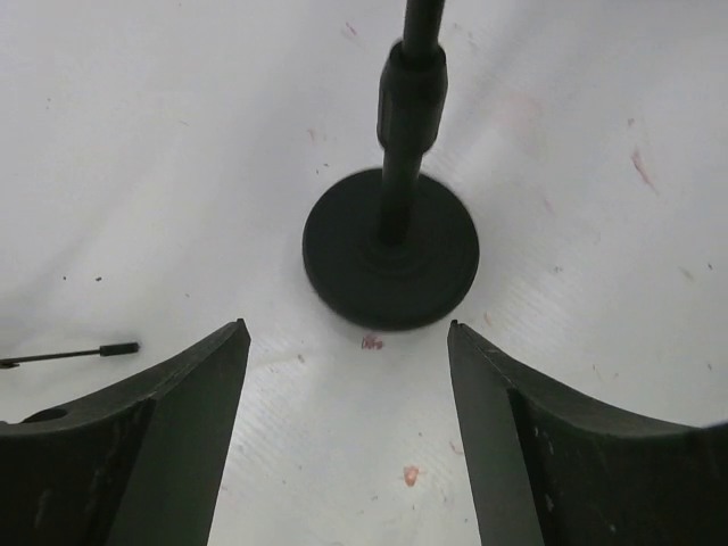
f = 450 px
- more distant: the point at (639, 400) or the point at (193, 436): the point at (639, 400)
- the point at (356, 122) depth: 31.9 cm
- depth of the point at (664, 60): 33.0 cm
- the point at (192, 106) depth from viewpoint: 31.8 cm
